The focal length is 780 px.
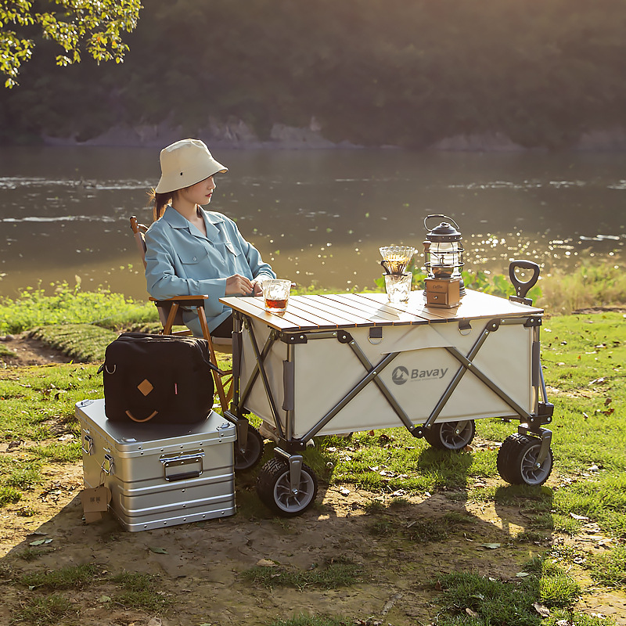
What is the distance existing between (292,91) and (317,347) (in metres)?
58.8

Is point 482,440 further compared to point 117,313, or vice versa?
point 117,313

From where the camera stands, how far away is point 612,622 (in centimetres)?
229

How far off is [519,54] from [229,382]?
63.7m

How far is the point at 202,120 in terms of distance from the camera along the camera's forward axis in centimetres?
5525

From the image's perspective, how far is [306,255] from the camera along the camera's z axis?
15523mm

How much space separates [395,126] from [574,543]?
57.4m

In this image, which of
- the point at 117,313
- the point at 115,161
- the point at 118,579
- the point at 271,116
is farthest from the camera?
the point at 271,116

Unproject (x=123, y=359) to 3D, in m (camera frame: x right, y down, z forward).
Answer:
(-0.69, 0.17, 2.84)

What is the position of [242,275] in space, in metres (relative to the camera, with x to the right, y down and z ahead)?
(-0.35, -0.19, 3.90)

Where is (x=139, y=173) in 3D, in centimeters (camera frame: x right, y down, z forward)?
(-797, -642, 3597)

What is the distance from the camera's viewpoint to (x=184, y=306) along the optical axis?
12.2ft

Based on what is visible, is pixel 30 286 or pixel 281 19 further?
pixel 281 19

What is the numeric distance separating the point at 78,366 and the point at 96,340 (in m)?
1.22

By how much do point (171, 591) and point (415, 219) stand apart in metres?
21.4

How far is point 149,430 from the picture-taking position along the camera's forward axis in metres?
2.87

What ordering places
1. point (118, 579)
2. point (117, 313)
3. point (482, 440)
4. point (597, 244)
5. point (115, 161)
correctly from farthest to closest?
point (115, 161), point (597, 244), point (117, 313), point (482, 440), point (118, 579)

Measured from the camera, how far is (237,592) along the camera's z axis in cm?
242

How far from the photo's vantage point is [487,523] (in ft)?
9.80

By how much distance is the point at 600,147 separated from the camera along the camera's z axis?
5834 centimetres

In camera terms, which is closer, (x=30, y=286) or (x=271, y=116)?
(x=30, y=286)

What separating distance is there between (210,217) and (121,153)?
46.7 meters

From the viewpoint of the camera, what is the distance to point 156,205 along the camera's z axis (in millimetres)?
3973
